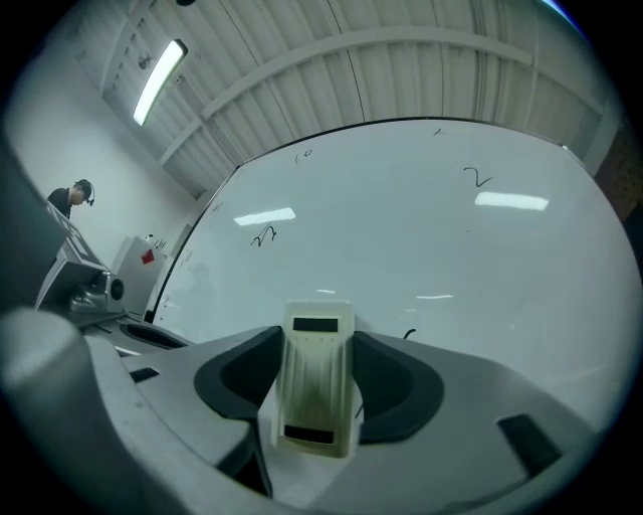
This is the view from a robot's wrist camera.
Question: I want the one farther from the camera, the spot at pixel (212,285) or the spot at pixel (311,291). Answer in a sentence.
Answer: The spot at pixel (212,285) is farther.

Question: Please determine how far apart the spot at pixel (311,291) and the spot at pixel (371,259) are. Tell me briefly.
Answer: Roughly 6.8 cm.

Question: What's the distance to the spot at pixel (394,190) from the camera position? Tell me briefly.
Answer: Roughly 17.9 cm.

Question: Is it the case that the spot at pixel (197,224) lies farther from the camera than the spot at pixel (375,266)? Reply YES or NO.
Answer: YES

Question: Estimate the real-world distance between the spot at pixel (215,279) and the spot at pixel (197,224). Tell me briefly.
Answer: 26.5 cm or so.

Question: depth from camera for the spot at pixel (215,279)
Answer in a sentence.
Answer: I'd say 21.3 cm.

